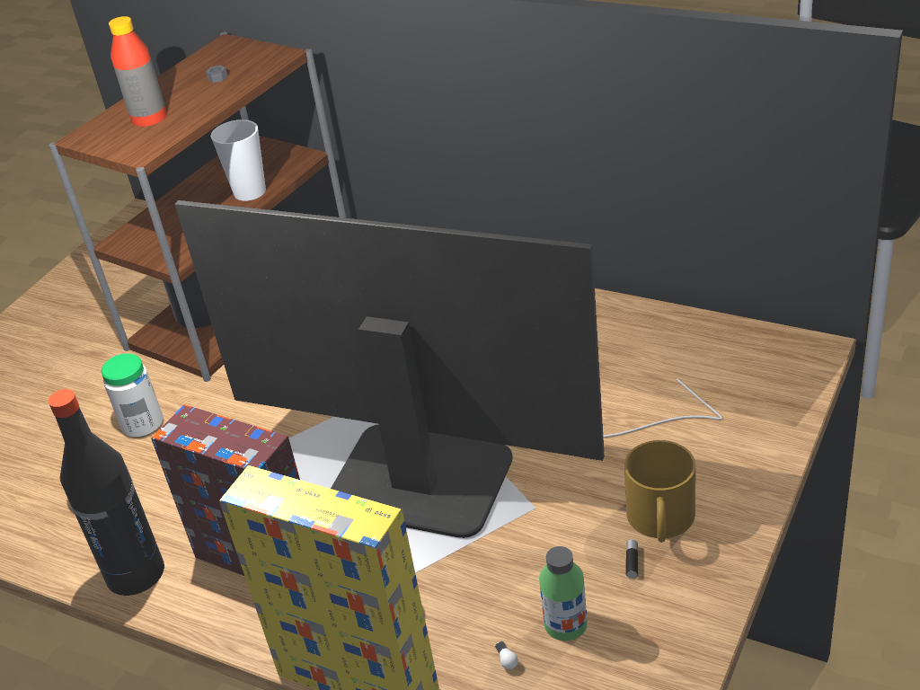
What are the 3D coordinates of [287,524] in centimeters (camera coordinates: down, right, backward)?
(17.7, -17.0, -123.4)

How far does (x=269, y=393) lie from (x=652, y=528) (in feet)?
1.736

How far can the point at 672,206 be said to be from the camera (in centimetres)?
180.7

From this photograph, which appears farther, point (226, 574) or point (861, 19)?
point (861, 19)

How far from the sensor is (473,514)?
1598 mm

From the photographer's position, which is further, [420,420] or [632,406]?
[632,406]

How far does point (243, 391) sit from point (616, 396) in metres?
0.518

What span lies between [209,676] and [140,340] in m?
0.790

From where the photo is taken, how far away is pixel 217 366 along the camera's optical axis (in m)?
1.902

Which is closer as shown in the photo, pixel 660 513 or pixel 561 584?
pixel 561 584

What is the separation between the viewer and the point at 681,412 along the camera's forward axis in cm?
171.4

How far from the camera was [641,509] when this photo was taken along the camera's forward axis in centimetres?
152.5

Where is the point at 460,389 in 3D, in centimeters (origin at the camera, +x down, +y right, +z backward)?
(5.4, 0.1, -152.6)

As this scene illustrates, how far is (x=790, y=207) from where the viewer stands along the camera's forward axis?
171.9cm

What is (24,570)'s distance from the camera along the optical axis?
5.333 feet

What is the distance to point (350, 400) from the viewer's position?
5.277 feet

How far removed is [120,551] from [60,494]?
10.00 inches
